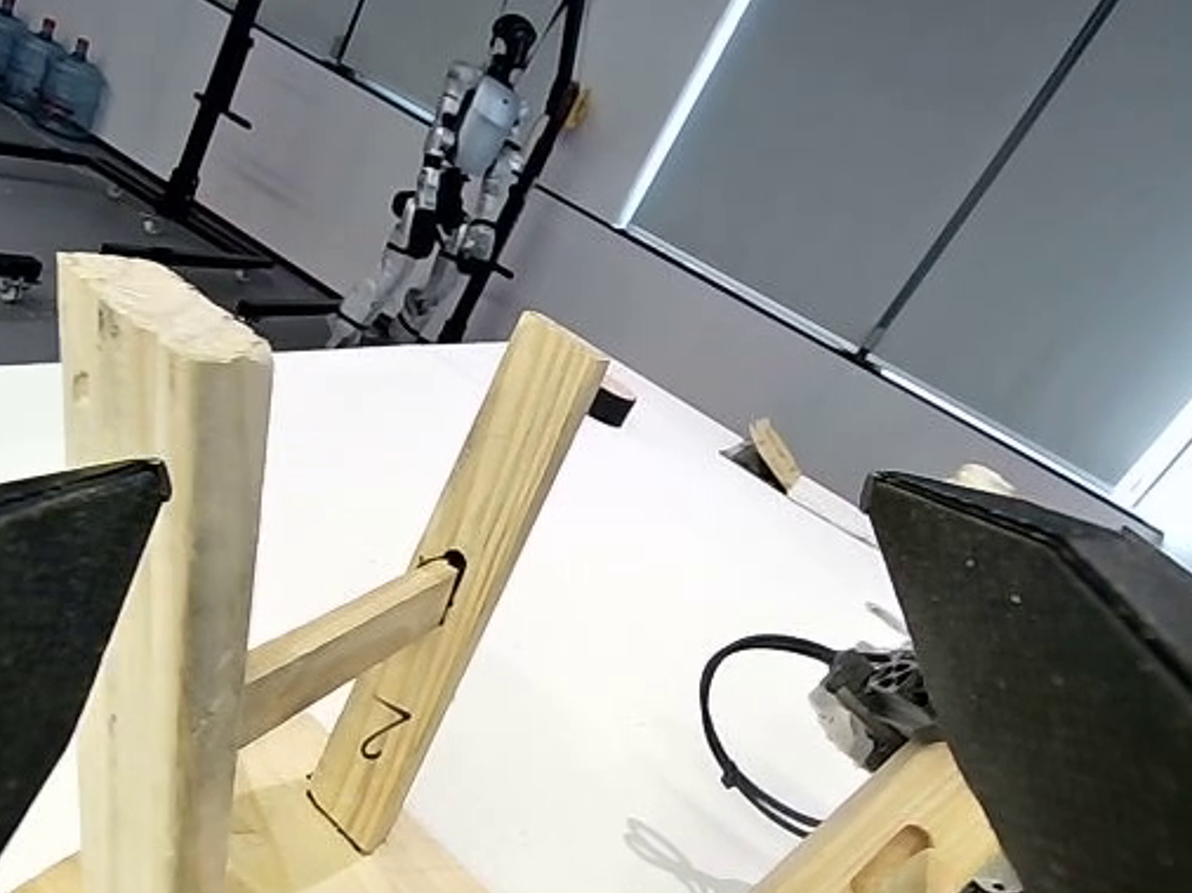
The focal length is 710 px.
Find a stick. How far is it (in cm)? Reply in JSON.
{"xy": [550, 373], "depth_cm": 23.3}
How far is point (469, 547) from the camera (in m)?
0.239
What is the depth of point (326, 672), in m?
0.186
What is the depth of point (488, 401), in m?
0.239
